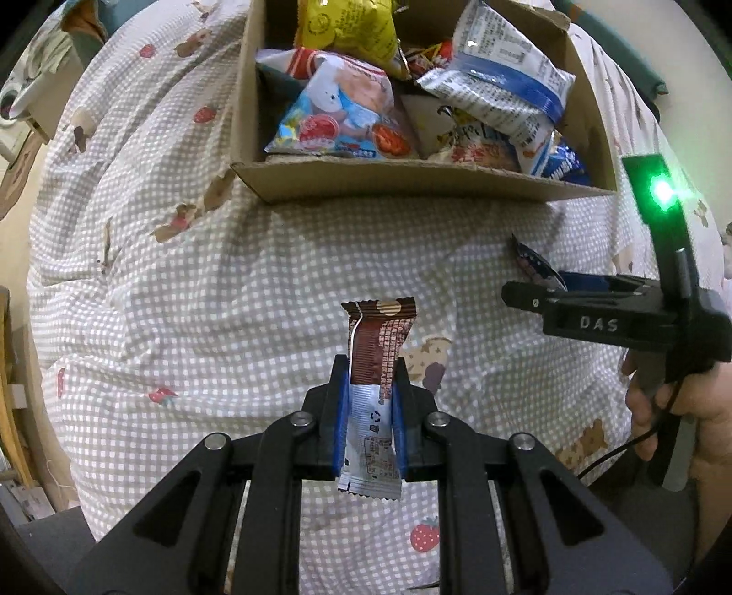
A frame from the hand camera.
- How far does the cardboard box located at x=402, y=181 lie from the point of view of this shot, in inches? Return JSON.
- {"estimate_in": 6.2}
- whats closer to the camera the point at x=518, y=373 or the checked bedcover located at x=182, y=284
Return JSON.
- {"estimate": "checked bedcover located at x=182, y=284"}
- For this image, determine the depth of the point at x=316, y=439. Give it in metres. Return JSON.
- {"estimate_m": 0.070}
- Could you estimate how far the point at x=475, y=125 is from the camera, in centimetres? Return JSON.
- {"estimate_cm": 17.2}
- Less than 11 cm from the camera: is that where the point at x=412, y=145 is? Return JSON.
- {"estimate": false}
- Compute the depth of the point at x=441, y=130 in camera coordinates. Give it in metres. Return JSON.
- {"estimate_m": 0.185}
